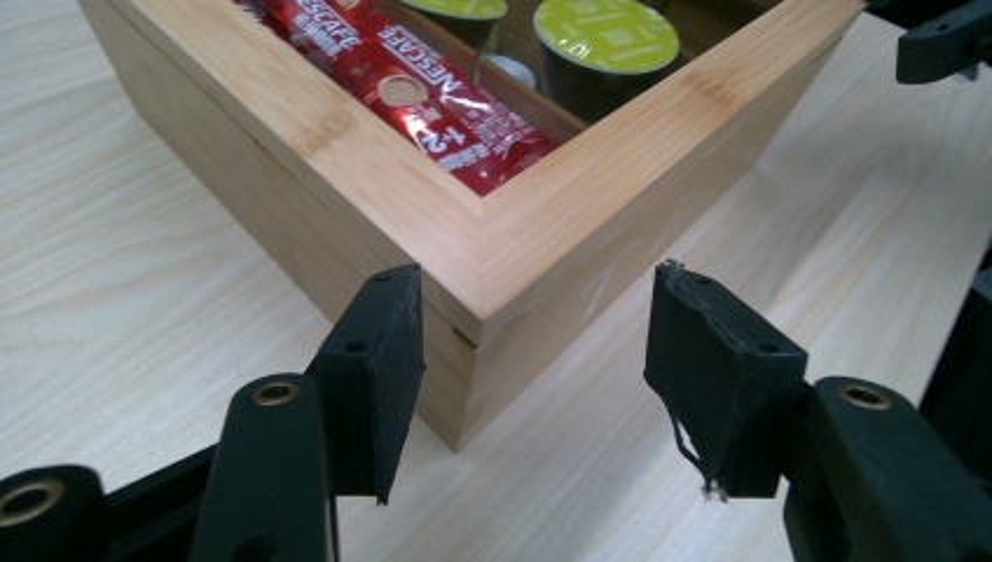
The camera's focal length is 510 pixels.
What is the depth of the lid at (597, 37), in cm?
19.1
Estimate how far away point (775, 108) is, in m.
0.207
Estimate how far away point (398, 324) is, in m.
0.083
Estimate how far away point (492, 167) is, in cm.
15.2
